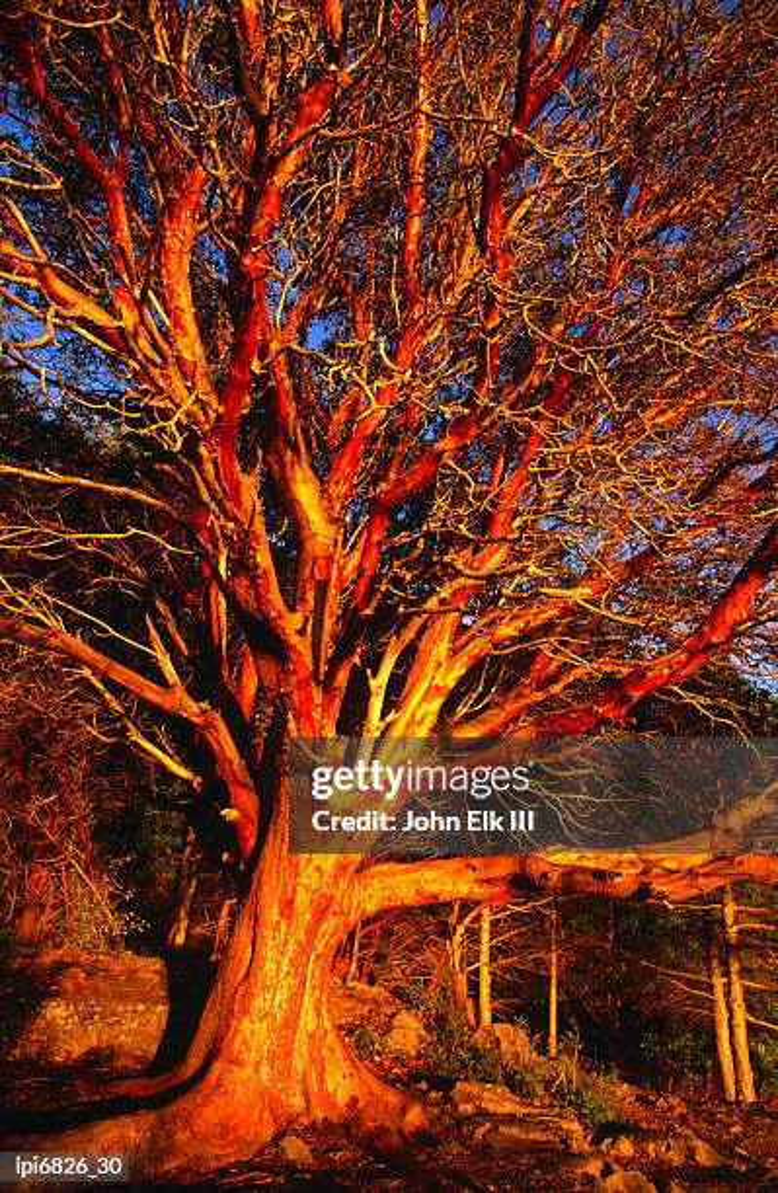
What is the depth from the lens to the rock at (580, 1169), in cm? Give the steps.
Edges: (561, 1169), (604, 1167)
Physical size across the line of sight ~ 29.1 cm
Size in pixels = sqrt((604 - 561)**2 + (1169 - 1167)**2) = 43 px
Focal length ~ 850 px
Distance from the camera = focal length * physical size / size in pixels = 850 * 29.1 / 43 = 575.2 cm
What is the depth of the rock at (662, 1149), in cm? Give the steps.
Edges: (644, 1149), (686, 1149)
Physical size across the line of sight ~ 35.0 cm
Size in pixels = 686 - 644 = 42 px
Distance from the camera = focal length * physical size / size in pixels = 850 * 35.0 / 42 = 708.3 cm
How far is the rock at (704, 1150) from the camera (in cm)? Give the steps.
Edges: (684, 1144), (721, 1163)
Physical size across the line of sight ~ 35.9 cm
Size in pixels = sqrt((721 - 684)**2 + (1163 - 1144)**2) = 42 px
Distance from the camera = focal length * physical size / size in pixels = 850 * 35.9 / 42 = 726.5 cm
